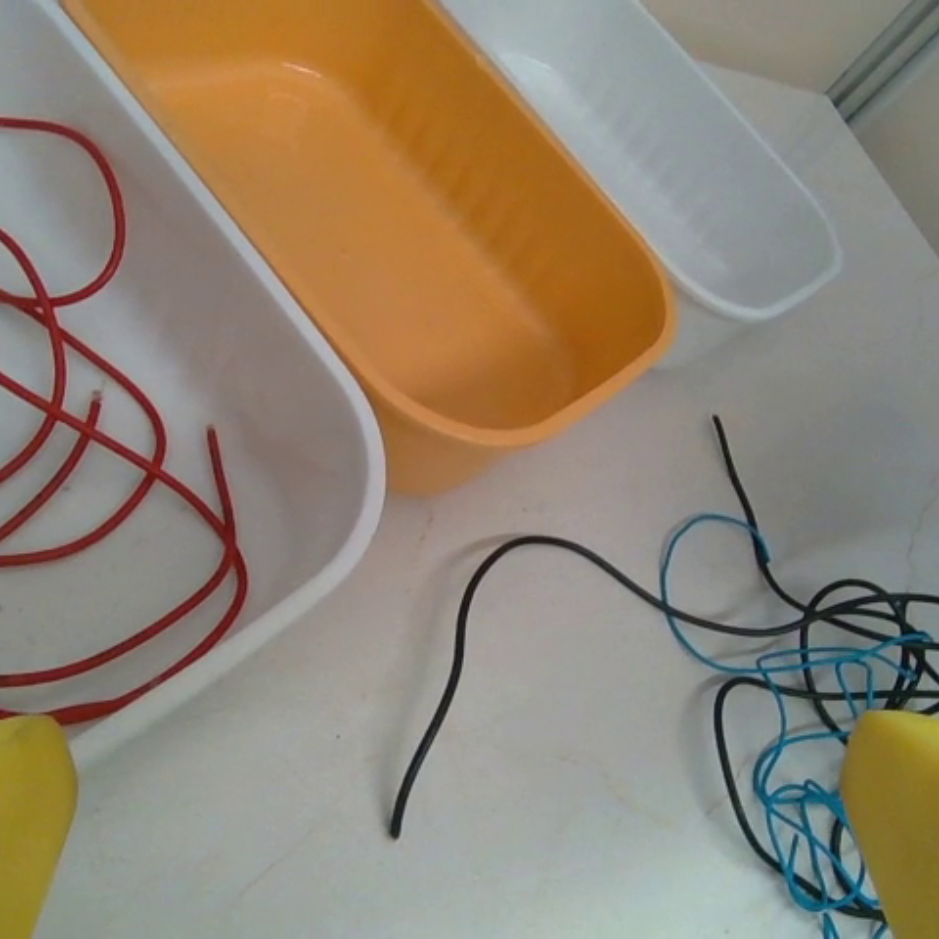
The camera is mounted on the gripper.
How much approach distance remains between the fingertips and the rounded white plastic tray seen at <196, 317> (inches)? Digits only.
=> 7
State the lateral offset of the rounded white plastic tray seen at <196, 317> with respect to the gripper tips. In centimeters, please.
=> 8 left
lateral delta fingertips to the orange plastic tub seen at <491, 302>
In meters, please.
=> 0.02 right
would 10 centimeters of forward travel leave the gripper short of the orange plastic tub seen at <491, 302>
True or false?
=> True.
